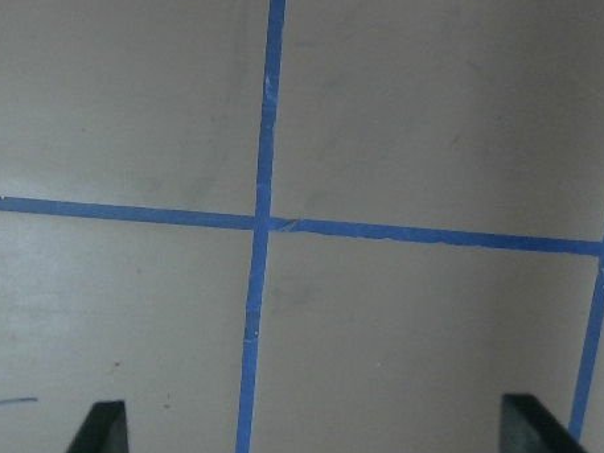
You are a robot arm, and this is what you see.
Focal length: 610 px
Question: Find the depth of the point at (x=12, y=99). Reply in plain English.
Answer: The depth is 38.9 centimeters.

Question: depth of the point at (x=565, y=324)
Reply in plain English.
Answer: 44.6 centimeters.

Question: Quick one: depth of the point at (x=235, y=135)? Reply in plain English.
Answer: Its depth is about 40.3 centimeters.

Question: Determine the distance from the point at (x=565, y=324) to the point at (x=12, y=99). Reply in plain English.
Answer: The distance is about 40.7 centimeters.

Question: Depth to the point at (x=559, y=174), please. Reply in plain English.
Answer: Depth: 42.1 centimeters.

